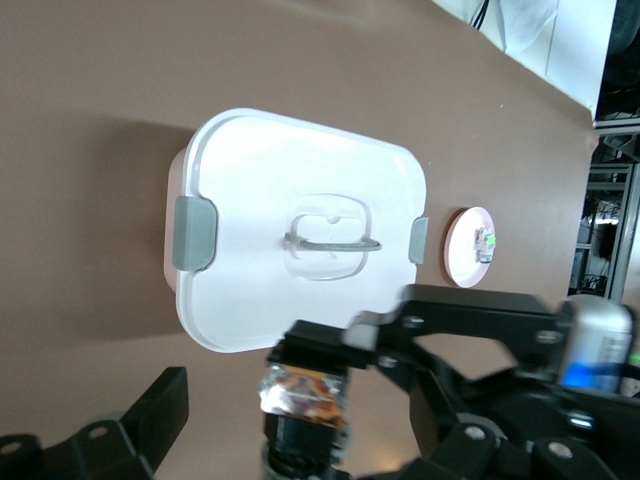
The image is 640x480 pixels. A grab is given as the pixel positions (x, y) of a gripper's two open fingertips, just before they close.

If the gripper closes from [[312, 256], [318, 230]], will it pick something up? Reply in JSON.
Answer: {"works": false, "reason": "off_balance"}

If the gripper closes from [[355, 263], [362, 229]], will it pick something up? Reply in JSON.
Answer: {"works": true}

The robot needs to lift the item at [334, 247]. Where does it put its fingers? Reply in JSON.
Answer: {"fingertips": [[344, 258], [346, 234]]}

